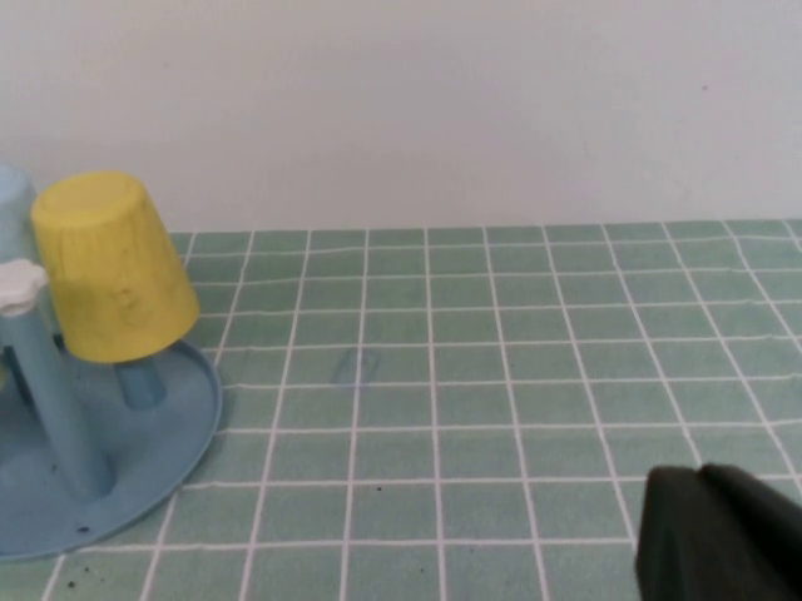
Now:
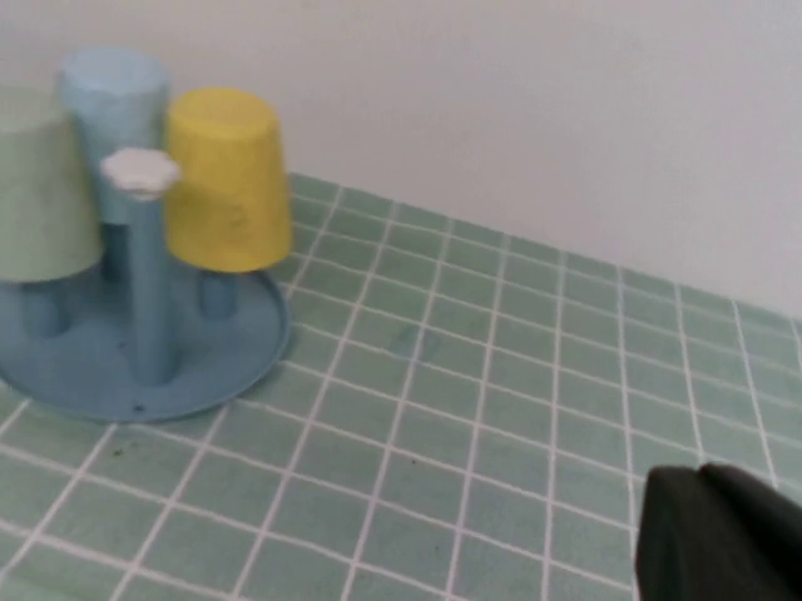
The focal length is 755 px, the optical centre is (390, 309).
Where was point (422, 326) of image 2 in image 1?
[359, 346]
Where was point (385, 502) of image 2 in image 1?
[357, 541]
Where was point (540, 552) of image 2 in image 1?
[528, 536]
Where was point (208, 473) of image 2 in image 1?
[169, 571]
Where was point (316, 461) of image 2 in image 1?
[278, 523]
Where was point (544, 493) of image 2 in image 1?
[518, 474]
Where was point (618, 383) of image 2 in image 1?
[568, 340]
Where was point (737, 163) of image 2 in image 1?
[616, 86]
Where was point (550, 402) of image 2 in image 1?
[504, 380]
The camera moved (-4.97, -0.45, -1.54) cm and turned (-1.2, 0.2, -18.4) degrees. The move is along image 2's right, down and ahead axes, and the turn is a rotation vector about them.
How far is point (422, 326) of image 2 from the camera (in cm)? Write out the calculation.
Same point in image 1: (359, 346)
Lens distortion: small
Without the rotation = (359, 346) rotated by (1.2, -0.2, 18.4) degrees = (349, 318)
Shift in x = 349 - 422 = -73 px
Pixels from centre = 349 - 390 = -41 px
Depth = (focal length * move right - pixels from centre * move ahead) / shift = (755 * (-4.97) - (-41) * (-1.54)) / (-73) = (-3752.35 - 63.14) / (-73) = -3815.49 / (-73) = 52.3 cm
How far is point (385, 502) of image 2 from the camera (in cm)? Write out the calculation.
Same point in image 1: (357, 541)
Lens distortion: small
Without the rotation = (357, 541) rotated by (1.2, -0.2, 18.4) degrees = (286, 502)
Shift in x = 286 - 385 = -99 px
Pixels from centre = 286 - 390 = -104 px
Depth = (focal length * move right - pixels from centre * move ahead) / shift = (755 * (-4.97) - (-104) * (-1.54)) / (-99) = (-3752.35 - 160.16) / (-99) = -3912.51 / (-99) = 39.5 cm
